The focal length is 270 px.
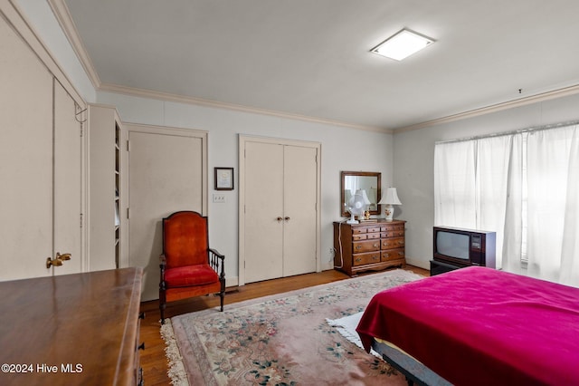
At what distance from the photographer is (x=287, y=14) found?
1903 mm

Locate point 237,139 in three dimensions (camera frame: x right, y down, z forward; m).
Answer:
(-0.75, -0.78, 3.95)

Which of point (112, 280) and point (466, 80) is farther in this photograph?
point (466, 80)

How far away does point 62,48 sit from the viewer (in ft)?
6.47

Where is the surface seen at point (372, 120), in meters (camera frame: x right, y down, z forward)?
(1.45, -1.26, 4.80)

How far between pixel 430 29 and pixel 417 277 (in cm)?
357

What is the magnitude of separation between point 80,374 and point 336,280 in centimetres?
401

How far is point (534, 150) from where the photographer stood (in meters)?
3.49

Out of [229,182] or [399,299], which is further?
[229,182]

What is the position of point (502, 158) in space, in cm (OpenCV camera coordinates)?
(296, -48, 381)

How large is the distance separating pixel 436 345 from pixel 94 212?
2.77 meters

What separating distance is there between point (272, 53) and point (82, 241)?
2243 millimetres

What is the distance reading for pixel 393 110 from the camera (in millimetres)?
4156

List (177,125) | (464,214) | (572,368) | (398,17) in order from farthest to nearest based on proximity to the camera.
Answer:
(464,214), (177,125), (398,17), (572,368)

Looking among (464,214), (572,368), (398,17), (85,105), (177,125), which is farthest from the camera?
(464,214)

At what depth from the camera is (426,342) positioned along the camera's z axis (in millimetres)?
1624

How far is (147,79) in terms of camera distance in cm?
298

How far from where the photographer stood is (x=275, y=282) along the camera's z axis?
412 centimetres

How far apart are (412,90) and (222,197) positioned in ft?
9.21

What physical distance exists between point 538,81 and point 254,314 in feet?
13.2

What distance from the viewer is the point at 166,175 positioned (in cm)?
351

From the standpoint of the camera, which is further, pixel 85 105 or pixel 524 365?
pixel 85 105

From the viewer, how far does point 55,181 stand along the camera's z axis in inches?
67.6
